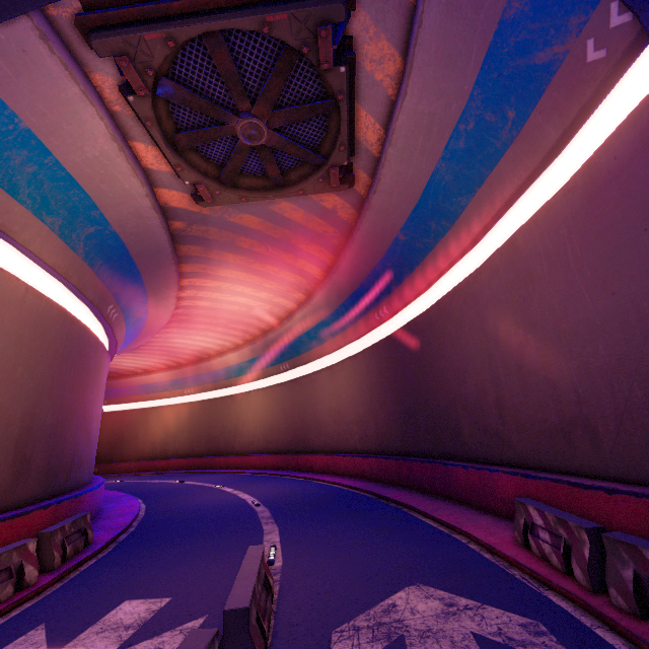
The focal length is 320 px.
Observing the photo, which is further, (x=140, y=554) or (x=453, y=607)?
(x=140, y=554)

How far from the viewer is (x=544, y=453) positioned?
8.50 meters

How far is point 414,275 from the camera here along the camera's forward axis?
1451 cm

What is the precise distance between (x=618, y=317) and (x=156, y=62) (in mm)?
11148

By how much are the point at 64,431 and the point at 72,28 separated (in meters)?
12.0

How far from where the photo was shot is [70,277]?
11.4 metres

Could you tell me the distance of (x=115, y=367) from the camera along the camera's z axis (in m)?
38.0

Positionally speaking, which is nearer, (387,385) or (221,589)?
(221,589)

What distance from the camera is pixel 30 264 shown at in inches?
404

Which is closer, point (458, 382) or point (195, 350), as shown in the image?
point (458, 382)

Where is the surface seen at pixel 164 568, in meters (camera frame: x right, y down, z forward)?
(-3.86, 5.90, 7.84)

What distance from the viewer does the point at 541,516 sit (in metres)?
6.51

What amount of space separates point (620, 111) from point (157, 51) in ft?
31.3

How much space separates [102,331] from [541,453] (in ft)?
62.5

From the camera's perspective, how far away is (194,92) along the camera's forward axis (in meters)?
8.20

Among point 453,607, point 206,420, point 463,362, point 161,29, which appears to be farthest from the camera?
point 206,420

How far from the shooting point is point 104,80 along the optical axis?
8.23 metres

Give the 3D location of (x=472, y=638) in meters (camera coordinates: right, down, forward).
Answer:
(2.00, 4.26, 4.41)

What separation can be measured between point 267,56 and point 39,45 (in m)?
4.79

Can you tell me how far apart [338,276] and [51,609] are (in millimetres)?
15418

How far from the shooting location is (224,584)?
6.68 meters

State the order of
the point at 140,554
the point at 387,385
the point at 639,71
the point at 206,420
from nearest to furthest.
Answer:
1. the point at 639,71
2. the point at 140,554
3. the point at 387,385
4. the point at 206,420

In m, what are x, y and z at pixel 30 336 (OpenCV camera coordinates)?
(-8.99, 0.36, 9.94)
